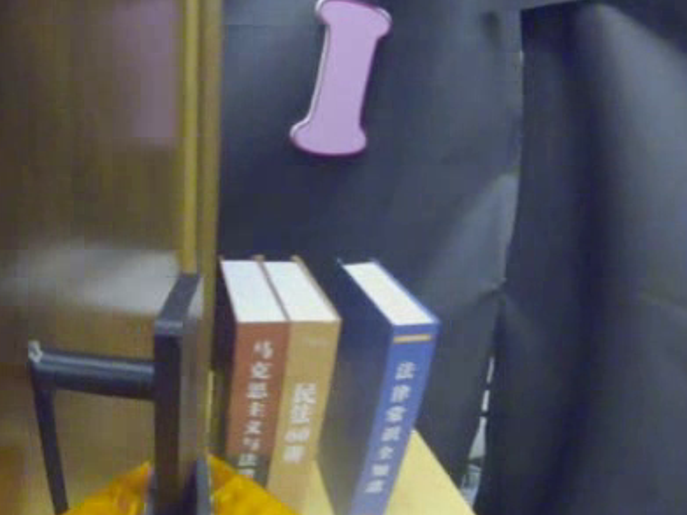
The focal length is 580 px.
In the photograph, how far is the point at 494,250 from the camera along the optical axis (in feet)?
3.448

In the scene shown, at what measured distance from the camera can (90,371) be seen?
120 mm

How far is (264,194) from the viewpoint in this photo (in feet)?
2.931

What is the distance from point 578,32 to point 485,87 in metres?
0.270

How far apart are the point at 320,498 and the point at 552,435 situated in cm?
46.6

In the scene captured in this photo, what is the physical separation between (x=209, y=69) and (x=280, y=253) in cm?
63.5

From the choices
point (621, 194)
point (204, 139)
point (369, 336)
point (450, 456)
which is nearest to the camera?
point (204, 139)

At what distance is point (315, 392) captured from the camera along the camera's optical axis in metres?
0.454

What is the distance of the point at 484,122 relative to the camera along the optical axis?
3.248ft

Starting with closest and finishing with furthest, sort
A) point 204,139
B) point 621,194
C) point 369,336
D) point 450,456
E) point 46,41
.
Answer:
1. point 46,41
2. point 204,139
3. point 369,336
4. point 621,194
5. point 450,456

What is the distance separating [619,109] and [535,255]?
1.118ft

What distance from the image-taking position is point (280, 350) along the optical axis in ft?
1.411

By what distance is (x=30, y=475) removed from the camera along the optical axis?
0.121 m

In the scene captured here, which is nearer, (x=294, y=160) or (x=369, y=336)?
(x=369, y=336)

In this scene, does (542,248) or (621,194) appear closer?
(621,194)

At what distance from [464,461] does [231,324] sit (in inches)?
37.66

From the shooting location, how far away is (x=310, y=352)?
17.21 inches

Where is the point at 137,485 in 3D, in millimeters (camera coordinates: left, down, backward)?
(46, 63, -118)

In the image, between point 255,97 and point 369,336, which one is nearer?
point 369,336

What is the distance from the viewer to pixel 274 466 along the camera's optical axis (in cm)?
47.7

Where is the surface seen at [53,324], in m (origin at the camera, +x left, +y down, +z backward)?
(0.079, 0.022, -0.139)

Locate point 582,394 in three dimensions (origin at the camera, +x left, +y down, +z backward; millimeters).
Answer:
(-374, 225, -773)

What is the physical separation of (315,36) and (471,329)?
67.0 centimetres
